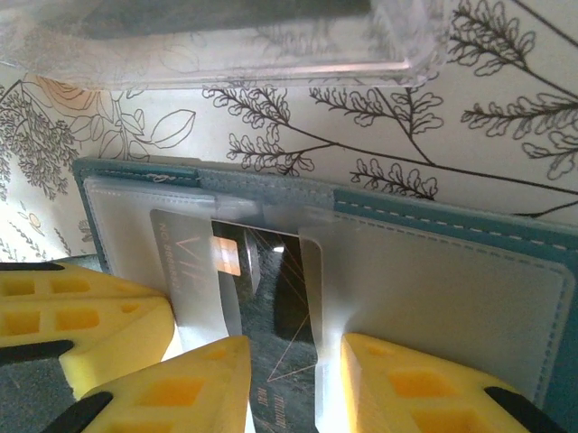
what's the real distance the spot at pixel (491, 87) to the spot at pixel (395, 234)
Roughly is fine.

3 cm.

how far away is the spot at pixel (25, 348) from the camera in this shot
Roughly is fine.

8 cm.

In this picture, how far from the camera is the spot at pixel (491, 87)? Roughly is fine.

6 cm.

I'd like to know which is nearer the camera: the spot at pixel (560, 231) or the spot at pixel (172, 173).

The spot at pixel (560, 231).

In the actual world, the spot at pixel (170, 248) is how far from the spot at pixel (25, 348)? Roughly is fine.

4 cm.

